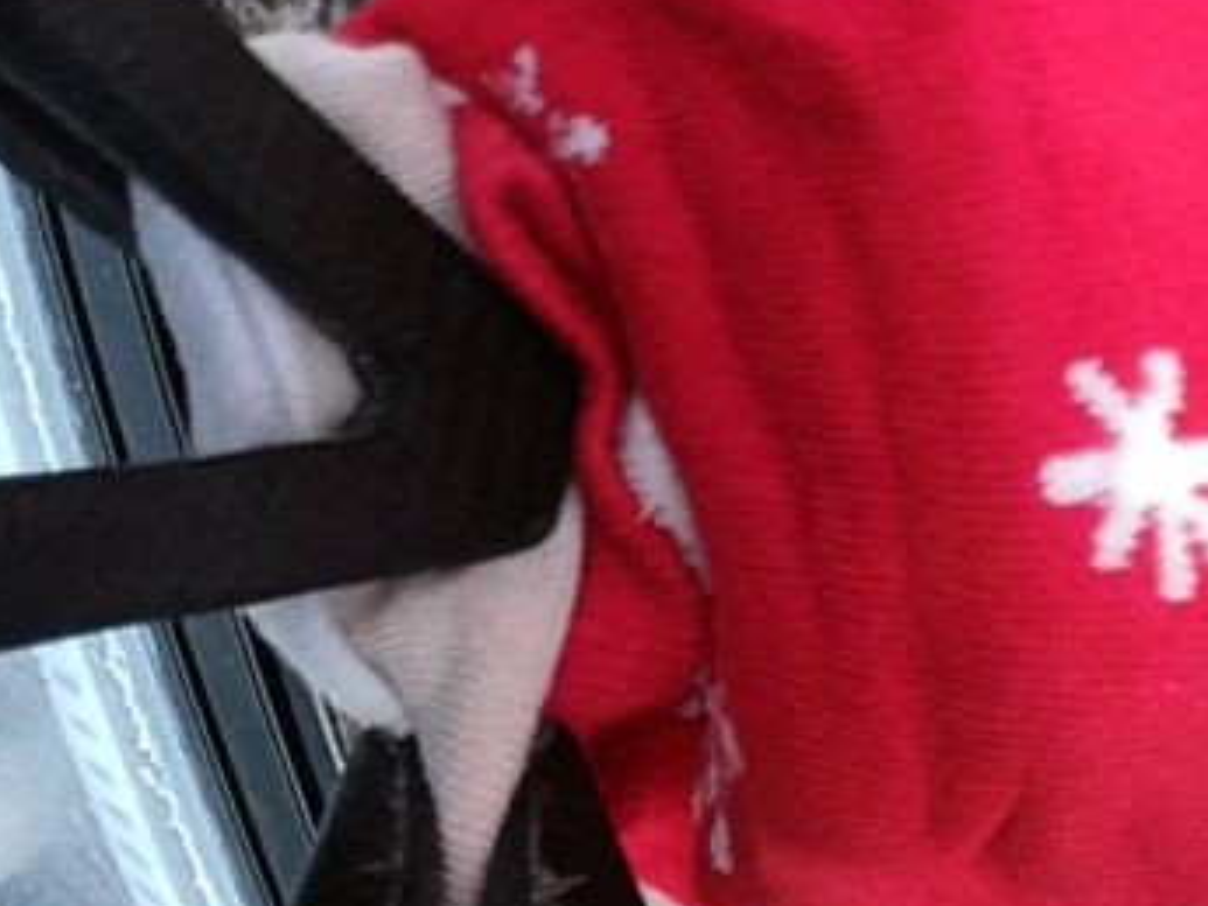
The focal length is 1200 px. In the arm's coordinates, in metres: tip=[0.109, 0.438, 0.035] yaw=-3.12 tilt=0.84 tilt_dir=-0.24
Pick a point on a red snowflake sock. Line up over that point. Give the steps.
Red snowflake sock: at (1059, 159)
Spot straight below the gripper: (468, 745)
Error right in the picture ~ 0.026 m
Error up in the picture ~ 0.044 m
Picture right, in the arm's axes = (cos(yaw), sin(yaw)) = (cos(-3.12), sin(-3.12)) = (-1.000, -0.022)
Picture up, in the arm's axes = (-sin(yaw), cos(yaw)) = (0.022, -1.000)
Move = error right * picture right + error up * picture up = 0.026 * (-1.000, -0.022) + 0.044 * (0.022, -1.000) = (-0.025, -0.045) m
Goal = tip + move = (0.109, 0.438) + (-0.025, -0.045) = (0.084, 0.393) m
Length of the move = sqrt((-0.025)**2 + (-0.045)**2) = 0.051 m
Lined up before moving (within 0.02 m)? 0.051 >= 0.02, so no
